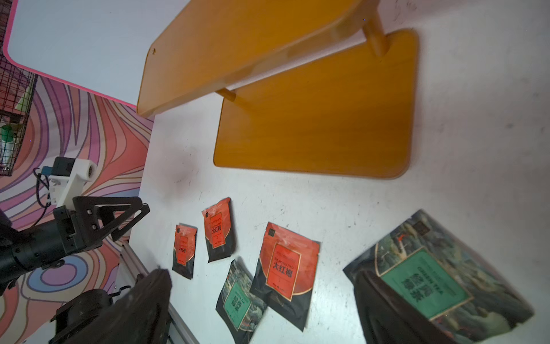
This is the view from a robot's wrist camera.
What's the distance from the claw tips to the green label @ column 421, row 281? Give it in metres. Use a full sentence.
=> The Euclidean distance from the gripper fingertips to the green label @ column 421, row 281 is 0.139 m.
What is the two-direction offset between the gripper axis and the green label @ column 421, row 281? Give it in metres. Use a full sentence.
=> The sideways and vertical offset from the gripper's axis to the green label @ column 421, row 281 is 0.122 m to the right and 0.052 m down.
